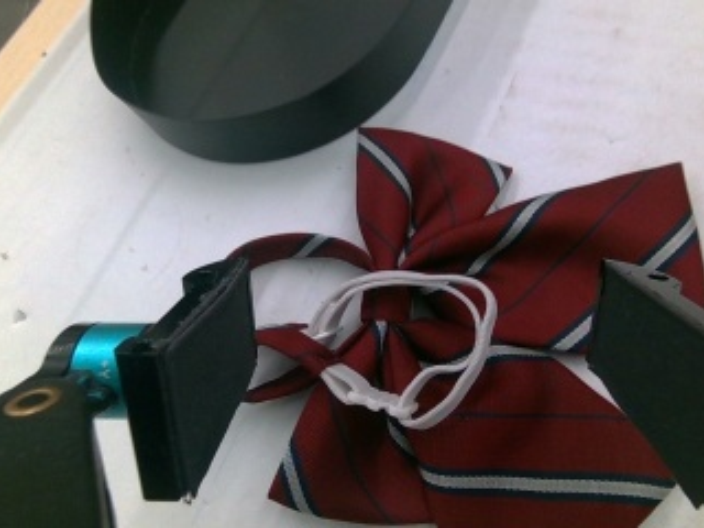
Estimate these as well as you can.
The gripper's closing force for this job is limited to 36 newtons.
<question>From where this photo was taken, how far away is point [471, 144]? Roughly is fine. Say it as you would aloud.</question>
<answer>one hundred eighty-one millimetres</answer>
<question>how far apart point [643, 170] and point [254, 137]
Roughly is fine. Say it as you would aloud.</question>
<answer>one hundred forty-two millimetres</answer>
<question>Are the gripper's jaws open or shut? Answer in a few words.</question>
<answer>They are open</answer>
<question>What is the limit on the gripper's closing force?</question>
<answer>The closing force is limited to 36 newtons.</answer>
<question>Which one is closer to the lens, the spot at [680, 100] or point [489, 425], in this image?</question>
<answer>point [489, 425]</answer>
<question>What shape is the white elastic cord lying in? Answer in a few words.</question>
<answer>A rounded loop</answer>
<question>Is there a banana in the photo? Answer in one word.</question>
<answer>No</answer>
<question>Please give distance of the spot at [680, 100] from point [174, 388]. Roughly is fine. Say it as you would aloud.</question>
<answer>one hundred ninety millimetres</answer>
